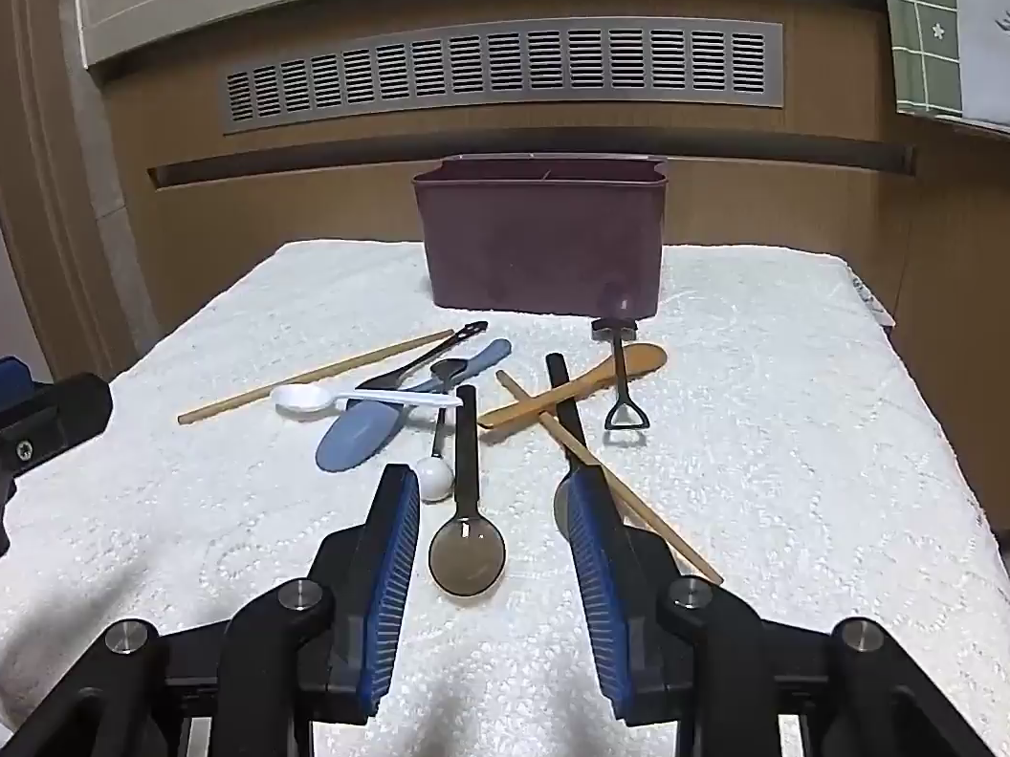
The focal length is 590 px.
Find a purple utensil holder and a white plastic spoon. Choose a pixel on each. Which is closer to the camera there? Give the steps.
Purple utensil holder: pixel (559, 236), depth: about 41.9 cm
White plastic spoon: pixel (304, 400), depth: about 35.8 cm
Compare the depths: 35.8 < 41.9
Closer: white plastic spoon
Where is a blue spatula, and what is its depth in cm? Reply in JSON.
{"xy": [368, 425], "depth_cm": 32.1}
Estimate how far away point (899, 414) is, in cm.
29.5
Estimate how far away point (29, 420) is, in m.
0.128
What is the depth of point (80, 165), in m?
0.593
